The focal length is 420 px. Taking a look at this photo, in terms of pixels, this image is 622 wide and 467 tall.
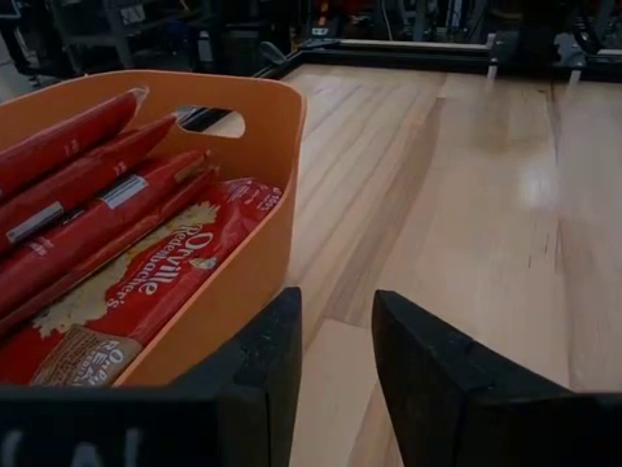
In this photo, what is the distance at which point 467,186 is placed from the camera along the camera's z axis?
0.375m

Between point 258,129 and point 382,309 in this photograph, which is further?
point 258,129

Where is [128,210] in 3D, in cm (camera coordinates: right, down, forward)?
(-9.7, -1.2, 22.3)

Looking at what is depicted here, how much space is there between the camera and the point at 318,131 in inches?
19.18

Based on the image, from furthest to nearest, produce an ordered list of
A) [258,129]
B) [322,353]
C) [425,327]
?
[258,129], [322,353], [425,327]

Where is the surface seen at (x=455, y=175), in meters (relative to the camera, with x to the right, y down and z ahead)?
(0.134, -0.053, 0.391)

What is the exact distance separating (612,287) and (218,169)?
265 mm

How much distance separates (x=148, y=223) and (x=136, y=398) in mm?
214

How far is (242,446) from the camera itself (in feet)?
0.141

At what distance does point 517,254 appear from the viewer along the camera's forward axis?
29.6 cm

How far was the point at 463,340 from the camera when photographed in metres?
0.076

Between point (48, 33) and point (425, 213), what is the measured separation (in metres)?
3.746

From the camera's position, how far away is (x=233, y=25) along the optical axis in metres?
2.878

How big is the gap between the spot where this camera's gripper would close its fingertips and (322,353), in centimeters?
13.3

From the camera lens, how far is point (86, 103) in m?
0.292

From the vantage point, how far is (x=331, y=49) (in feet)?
2.460

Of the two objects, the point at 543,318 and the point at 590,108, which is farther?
the point at 590,108

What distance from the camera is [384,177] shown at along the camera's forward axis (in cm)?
39.4

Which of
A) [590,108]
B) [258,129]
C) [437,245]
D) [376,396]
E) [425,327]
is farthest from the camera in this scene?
[590,108]

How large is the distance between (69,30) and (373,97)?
3465mm

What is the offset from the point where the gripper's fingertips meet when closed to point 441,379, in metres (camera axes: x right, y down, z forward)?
(0.012, 0.003, -0.044)

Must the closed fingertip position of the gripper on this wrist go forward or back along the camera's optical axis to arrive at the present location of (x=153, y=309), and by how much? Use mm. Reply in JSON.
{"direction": "forward", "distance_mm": 62}

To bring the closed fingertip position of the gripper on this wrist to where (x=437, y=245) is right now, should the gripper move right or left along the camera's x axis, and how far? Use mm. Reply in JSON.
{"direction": "right", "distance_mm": 84}

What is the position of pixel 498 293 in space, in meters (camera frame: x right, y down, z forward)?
(0.118, 0.038, 0.266)

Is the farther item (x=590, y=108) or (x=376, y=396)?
(x=590, y=108)

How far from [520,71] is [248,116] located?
1.693 feet

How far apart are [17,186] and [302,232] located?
7.51 inches
